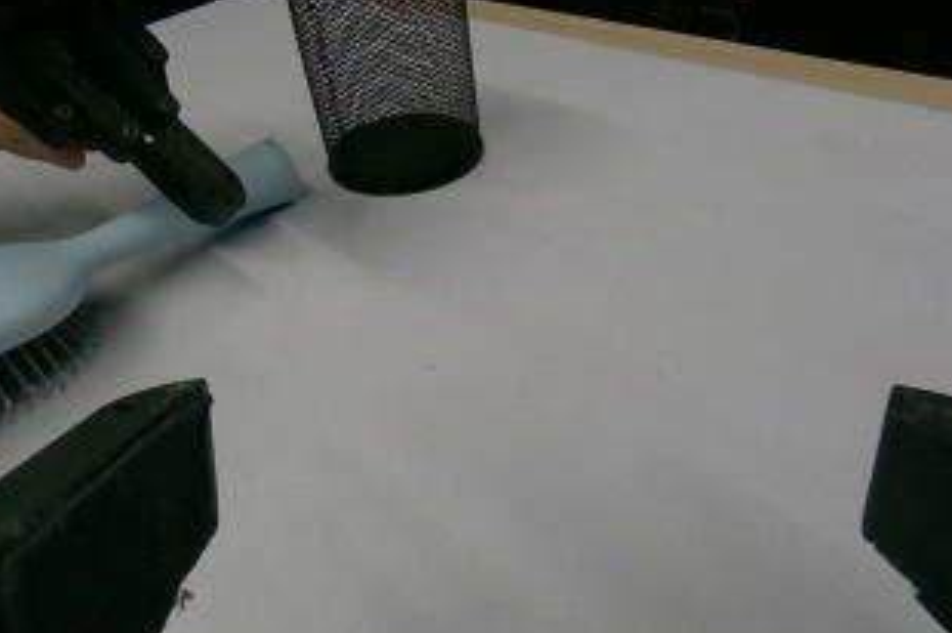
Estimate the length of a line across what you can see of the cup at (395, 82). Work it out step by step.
True span ~ 7.6 cm
Edge pixels: (310, 91), (472, 74)
Apparent span = sqrt((472 - 310)**2 + (91 - 74)**2) = 163 px
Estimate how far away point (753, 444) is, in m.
0.20
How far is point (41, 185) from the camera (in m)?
0.38
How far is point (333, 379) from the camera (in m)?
0.24
